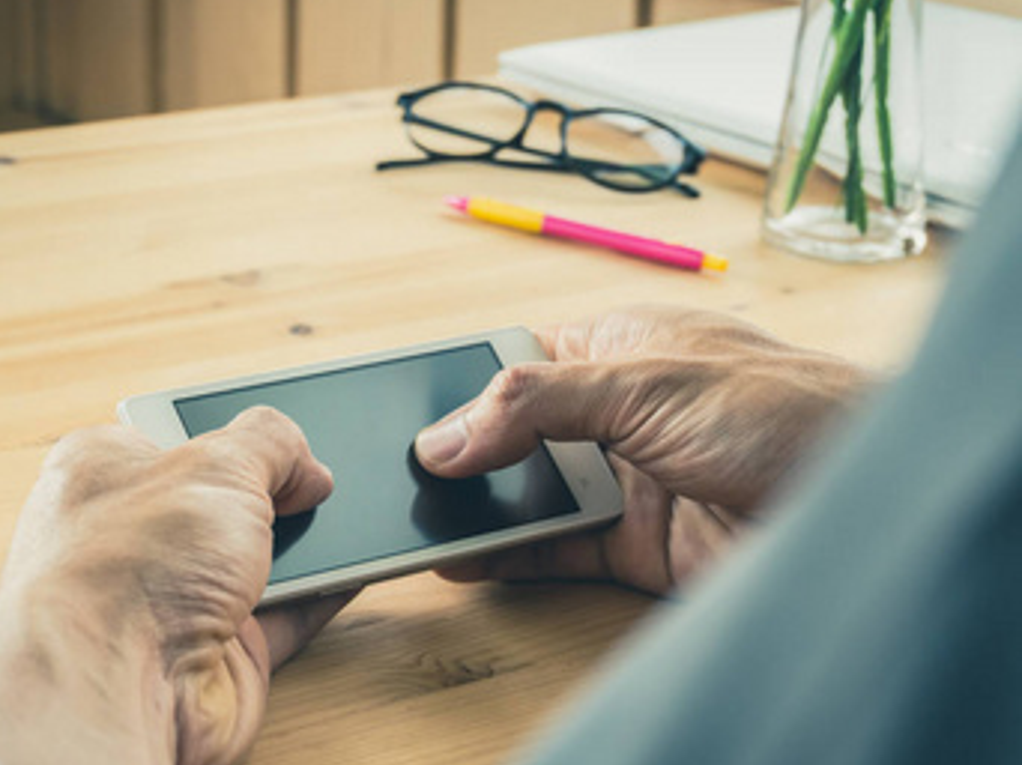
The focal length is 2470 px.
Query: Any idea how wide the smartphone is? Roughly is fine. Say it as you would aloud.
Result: seven centimetres
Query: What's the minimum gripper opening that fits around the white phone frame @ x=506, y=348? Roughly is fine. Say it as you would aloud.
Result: seven centimetres
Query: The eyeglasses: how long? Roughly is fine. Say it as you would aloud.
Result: fifteen centimetres
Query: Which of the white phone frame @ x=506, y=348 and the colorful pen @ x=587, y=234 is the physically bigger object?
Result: the white phone frame
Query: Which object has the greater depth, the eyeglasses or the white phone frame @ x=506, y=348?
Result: the eyeglasses
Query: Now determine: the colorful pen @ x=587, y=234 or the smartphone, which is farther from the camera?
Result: the colorful pen
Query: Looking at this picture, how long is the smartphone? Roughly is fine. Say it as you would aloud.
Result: sixteen centimetres
